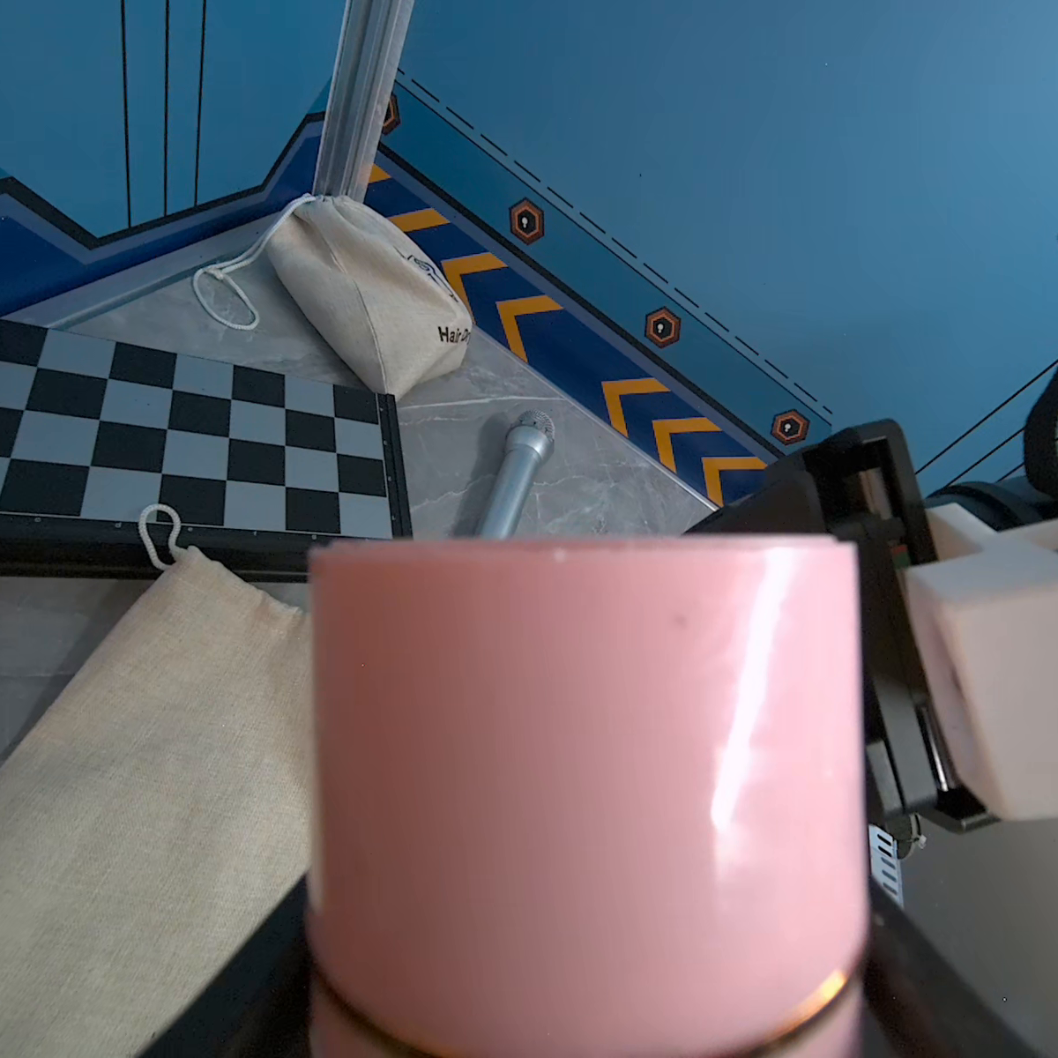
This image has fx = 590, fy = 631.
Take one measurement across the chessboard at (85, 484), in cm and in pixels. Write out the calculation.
Real size ≈ 15.6 cm
Edge pixels: (83, 573), (89, 337)
Size in pixels = √((89 - 83)² + (573 - 337)²) = 236 px
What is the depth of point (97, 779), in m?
0.308
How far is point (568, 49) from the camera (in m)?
0.590
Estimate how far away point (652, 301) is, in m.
0.703
